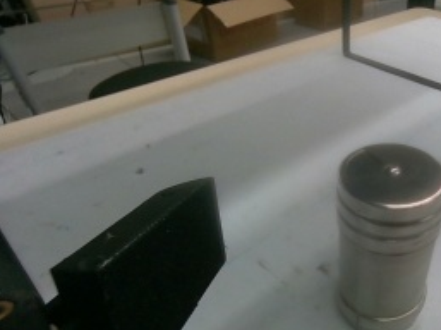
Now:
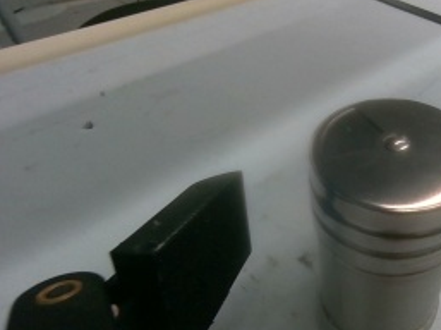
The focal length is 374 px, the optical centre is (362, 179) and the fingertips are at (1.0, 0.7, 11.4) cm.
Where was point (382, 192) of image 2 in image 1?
[384, 197]
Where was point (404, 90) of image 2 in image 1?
[395, 138]
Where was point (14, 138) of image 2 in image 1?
[82, 182]
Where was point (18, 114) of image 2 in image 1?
[81, 163]
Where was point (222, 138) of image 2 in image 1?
[249, 179]
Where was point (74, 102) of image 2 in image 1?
[125, 152]
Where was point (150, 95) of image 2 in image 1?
[187, 146]
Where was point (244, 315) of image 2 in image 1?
[278, 309]
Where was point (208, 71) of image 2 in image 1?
[232, 126]
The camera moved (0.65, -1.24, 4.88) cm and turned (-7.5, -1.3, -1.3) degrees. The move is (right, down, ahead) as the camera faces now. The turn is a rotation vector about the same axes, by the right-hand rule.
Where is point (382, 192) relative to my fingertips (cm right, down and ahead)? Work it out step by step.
In image 1: (384, 197)
Lens distortion: small
Without the rotation = (384, 197) rotated by (7.5, 1.3, 1.3) degrees = (393, 149)
Disparity in y = 149 - 192 = -43 px
Pixels from centre = 149 - 179 = -30 px
Depth = (focal length × move down - pixels from centre × move ahead) / disparity = (374 × (-1.24) - (-30) × 4.88) / (-43) = (-463.76 - (-146.4)) / (-43) = -317.36 / (-43) = 7.4 cm
Right of the camera = (x - centre x) × depth / focal length = (382 - 362) × 7.4 / 374 = 0.4 cm
Down from the camera = (y - centre y) × depth / focal length = (192 - 179) × 7.4 / 374 = 0.3 cm
From the fingertips = (right, down, depth) - fingertips = (0.4, 0.3, 7.4) - (1.0, 0.7, 11.4) = (-0.6, -0.4, -4.0) cm
Between the fingers? maybe
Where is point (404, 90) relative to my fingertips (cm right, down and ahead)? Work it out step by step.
In image 1: (395, 138)
Lens distortion: small
Without the rotation = (395, 138) rotated by (7.5, 1.3, 1.3) degrees = (406, 88)
Disparity in x = 406 - 404 = 2 px, too small to triangulate
Depth ≈ 24.9 cm
Right of the camera = (x - centre x) × depth / focal length = (404 - 362) × 24.9 / 374 = 2.8 cm
Down from the camera = (y - centre y) × depth / focal length = (90 - 179) × 24.9 / 374 = -5.9 cm
From the fingertips = (right, down, depth) - fingertips = (2.8, -5.9, 24.9) - (1.0, 0.7, 11.4) = (1.8, -6.6, 13.5) cm
Between the fingers? no
